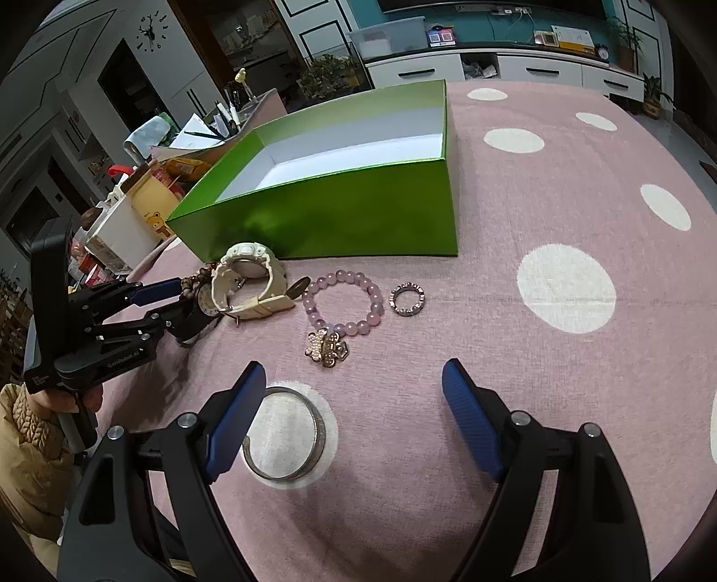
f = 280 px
Please check if the gold charm at column 325, row 348's width goes beyond 0.01 m. (yes/no) Answer: yes
Along the viewing direction, how far away is the gold charm at column 325, row 348, in meters? Number only. Answer: 0.158
distance camera the cream plastic watch at column 247, row 259
In meters, please. Number only. Answer: 0.205
